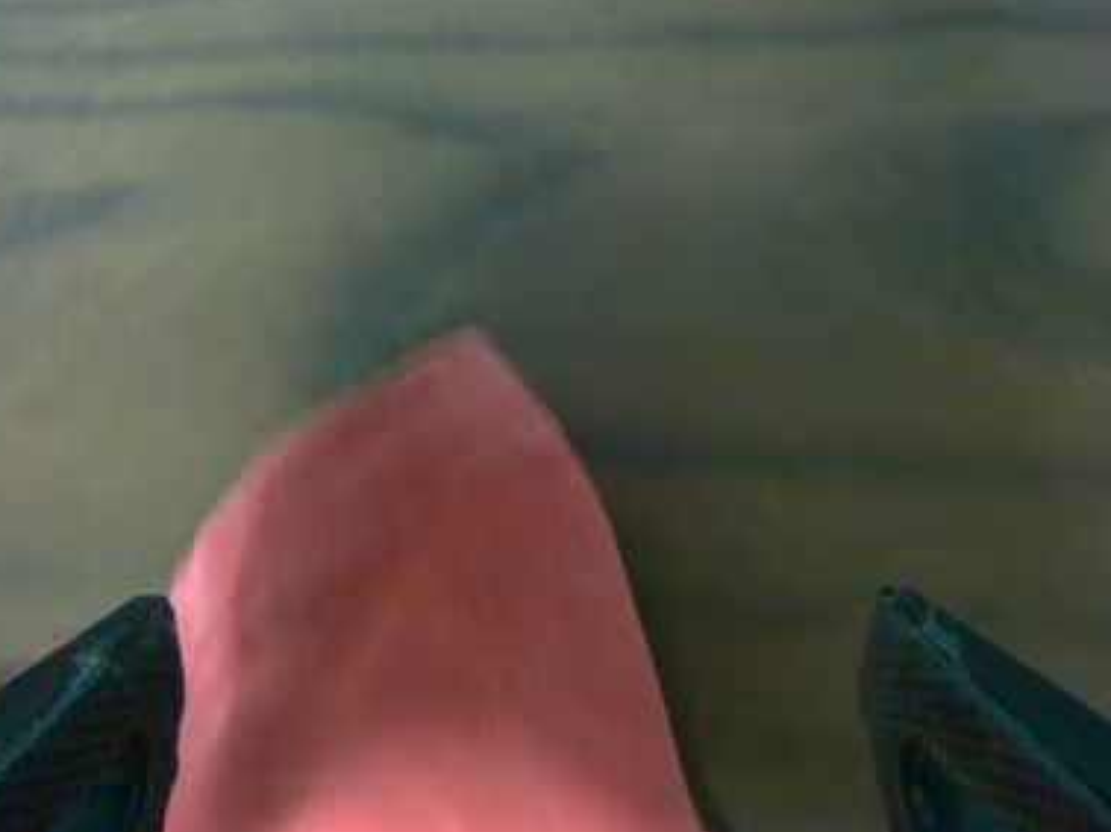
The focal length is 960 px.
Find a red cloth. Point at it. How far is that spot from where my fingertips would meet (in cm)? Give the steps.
Where the fingertips would meet: at (512, 672), depth ≈ 9.5 cm
Red cloth: at (427, 718), depth ≈ 12.5 cm
Forward = object depth - fingertip depth = 12.5 - 9.5 = 3.0 cm
Right of the fingertips ≈ -1.1 cm
Down from the fingertips ≈ 1.7 cm
Straight-line distance = √(forward² + right² + down²) = √(3.0² + (-1.1)² + 1.7²) = 3.6 cm
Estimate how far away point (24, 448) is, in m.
0.147
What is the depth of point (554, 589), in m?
0.129
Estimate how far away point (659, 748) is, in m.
0.124
